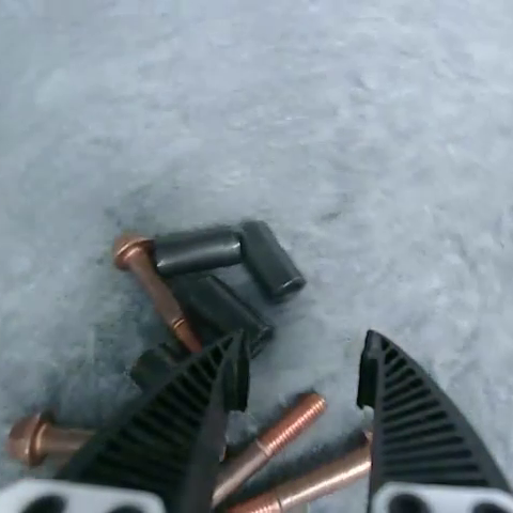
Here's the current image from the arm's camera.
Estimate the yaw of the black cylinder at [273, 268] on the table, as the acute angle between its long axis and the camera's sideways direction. 60 degrees.
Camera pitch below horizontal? 61 degrees.
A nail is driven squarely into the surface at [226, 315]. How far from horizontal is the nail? 79 degrees.
